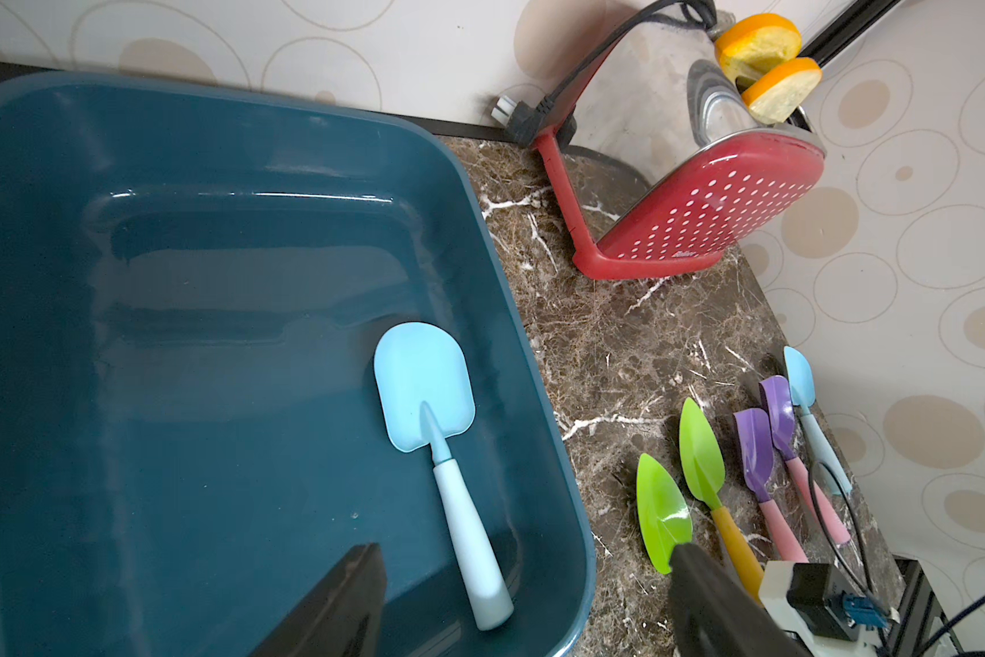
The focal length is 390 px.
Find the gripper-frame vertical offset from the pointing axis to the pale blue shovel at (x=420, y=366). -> Down by 5.6 cm
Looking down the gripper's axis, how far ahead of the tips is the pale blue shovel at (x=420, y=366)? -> 18.8 cm
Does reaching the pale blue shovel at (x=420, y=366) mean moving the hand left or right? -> Left
